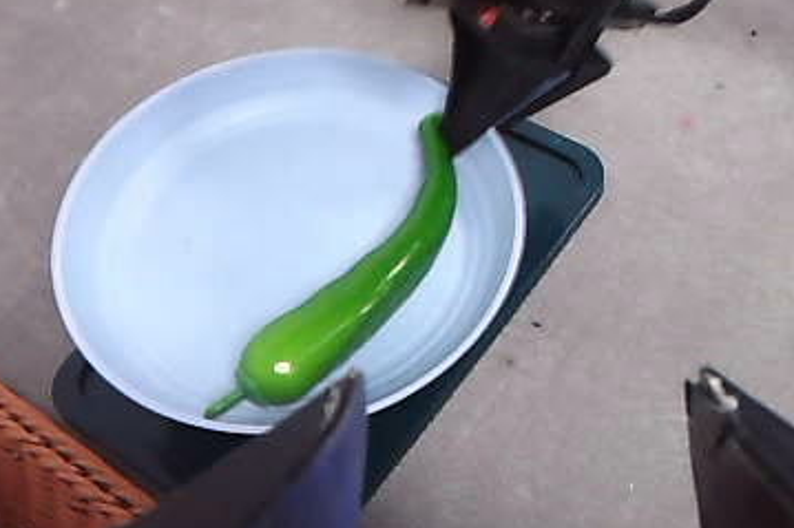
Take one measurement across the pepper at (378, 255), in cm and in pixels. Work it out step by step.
Physical span ≈ 14.7 cm
Opposite edges: (262, 404), (452, 162)
Apparent span = sqrt((452 - 262)^2 + (404 - 162)^2) = 308 px
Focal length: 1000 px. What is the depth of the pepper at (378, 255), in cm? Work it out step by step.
Depth = focal length * physical span / apparent span = 1000 * 14.7 / 308 = 47.7 cm
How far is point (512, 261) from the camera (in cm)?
46.5
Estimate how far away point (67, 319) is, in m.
0.422
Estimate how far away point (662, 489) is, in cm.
44.4
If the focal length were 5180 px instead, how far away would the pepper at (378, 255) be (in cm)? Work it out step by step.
Depth = focal length * physical span / apparent span = 5180 * 14.7 / 308 = 247.2 cm
